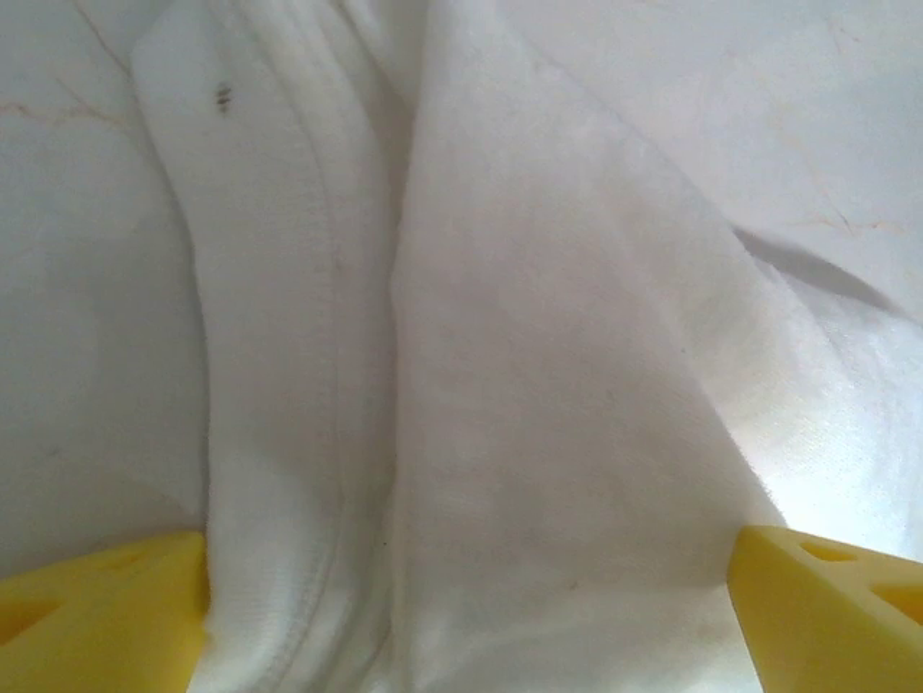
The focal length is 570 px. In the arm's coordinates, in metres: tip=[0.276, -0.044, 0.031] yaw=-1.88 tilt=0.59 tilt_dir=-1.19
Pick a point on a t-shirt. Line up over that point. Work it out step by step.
T-shirt: pixel (548, 361)
Going straight down, the gripper lands at: (471, 557)
Error right in the image ~ 0.009 m
Error up in the image ~ 0.032 m
Image right, in the arm's axes = (cos(yaw), sin(yaw)) = (cos(-1.88), sin(-1.88)) = (-0.304, -0.953)
Image up, in the arm's axes = (-sin(yaw), cos(yaw)) = (0.953, -0.304)
Move = error right * image right + error up * image up = 0.009 * (-0.304, -0.953) + 0.032 * (0.953, -0.304) = (0.028, -0.018) m
New position = tip + move = (0.276, -0.044) + (0.028, -0.018) = (0.304, -0.062) m
Distance to move = sqrt(0.028**2 + (-0.018)**2) = 0.033 m
Lined up to begin with (within 0.02 m)? 0.033 >= 0.02, so no
